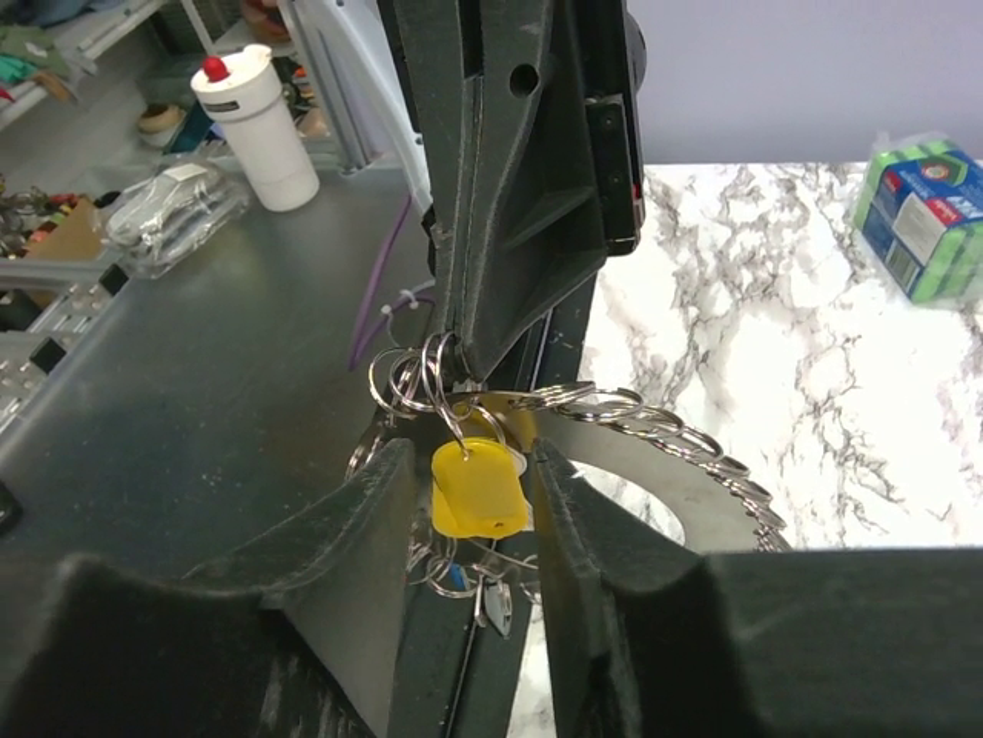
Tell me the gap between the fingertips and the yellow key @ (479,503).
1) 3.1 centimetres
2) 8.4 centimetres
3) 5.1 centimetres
1
